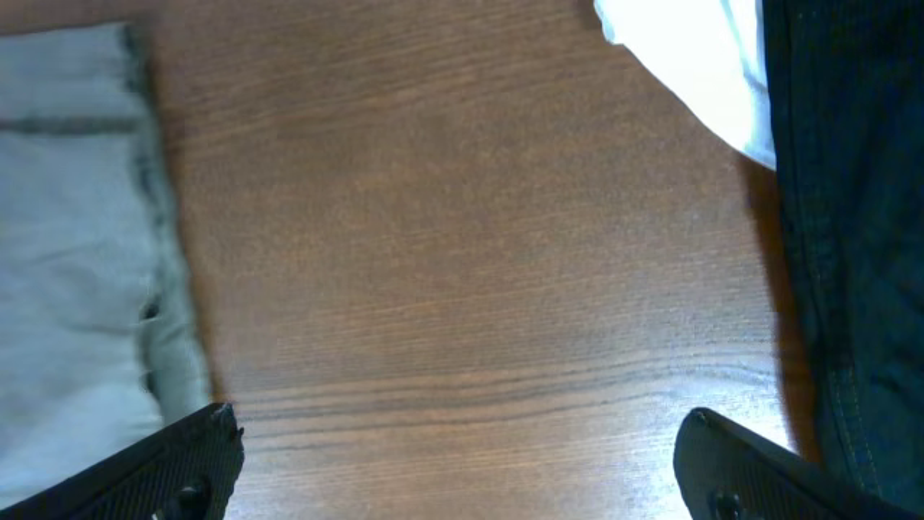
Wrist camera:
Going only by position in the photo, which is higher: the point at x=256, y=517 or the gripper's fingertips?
The gripper's fingertips are higher in the photo.
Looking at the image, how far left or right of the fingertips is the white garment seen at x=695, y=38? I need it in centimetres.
Probably 11.5 cm to the right.
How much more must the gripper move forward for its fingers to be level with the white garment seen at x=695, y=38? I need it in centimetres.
About 18.0 cm.
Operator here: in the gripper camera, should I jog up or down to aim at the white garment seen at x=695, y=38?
It's up.
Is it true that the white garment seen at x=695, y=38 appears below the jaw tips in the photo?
No.
